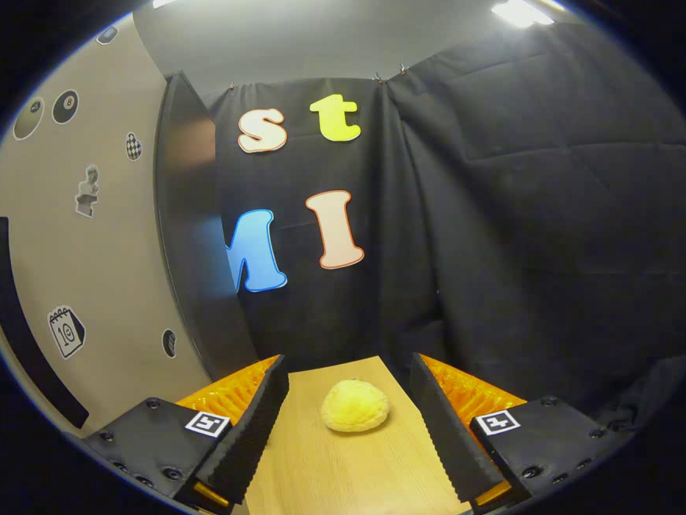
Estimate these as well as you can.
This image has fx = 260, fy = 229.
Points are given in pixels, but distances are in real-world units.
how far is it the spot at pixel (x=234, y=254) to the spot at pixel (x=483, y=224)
80.0 cm

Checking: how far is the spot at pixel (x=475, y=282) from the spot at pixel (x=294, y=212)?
65.1 cm

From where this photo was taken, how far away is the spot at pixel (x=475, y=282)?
67.6 cm

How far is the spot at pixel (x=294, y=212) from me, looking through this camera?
83.5 cm

